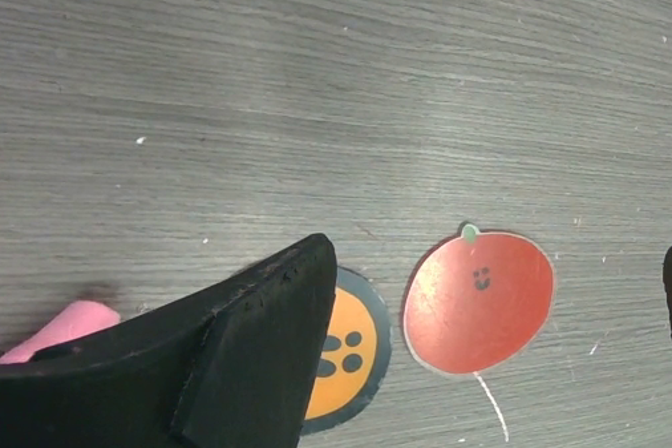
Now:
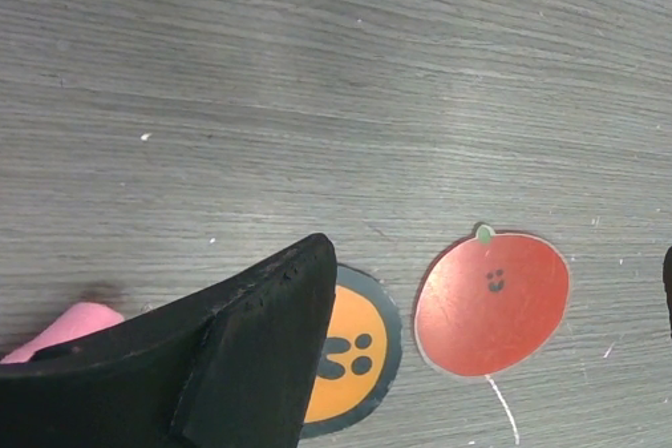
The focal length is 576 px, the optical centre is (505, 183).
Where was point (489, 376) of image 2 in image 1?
[477, 374]
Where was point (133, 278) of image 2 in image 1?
[129, 278]
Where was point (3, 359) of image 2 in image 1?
[1, 358]
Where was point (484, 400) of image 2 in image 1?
[473, 398]
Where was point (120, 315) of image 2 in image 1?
[117, 314]
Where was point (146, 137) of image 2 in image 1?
[141, 141]
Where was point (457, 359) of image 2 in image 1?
[446, 356]
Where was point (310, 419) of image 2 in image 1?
[307, 418]
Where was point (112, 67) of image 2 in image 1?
[108, 73]
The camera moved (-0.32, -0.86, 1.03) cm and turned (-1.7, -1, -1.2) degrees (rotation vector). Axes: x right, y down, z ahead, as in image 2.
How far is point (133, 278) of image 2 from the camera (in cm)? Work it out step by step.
Match in image 1: (129, 278)
Lens distortion: small
Without the rotation = (129, 278) rotated by (1.7, 1, 1.2) degrees = (143, 252)
Shift in y = 252 - 278 = -26 px
Pixels from centre = 252 - 183 = 69 px
Depth = (focal length * move down - pixels from centre * move ahead) / shift = (576 * (-0.86) - 69 * 1.03) / (-26) = (-495.36 - 71.07) / (-26) = -566.43 / (-26) = 21.8 cm
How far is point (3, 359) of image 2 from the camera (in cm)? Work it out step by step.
Match in image 1: (1, 358)
Lens distortion: too large to triangulate
Depth by eye: about 19.8 cm
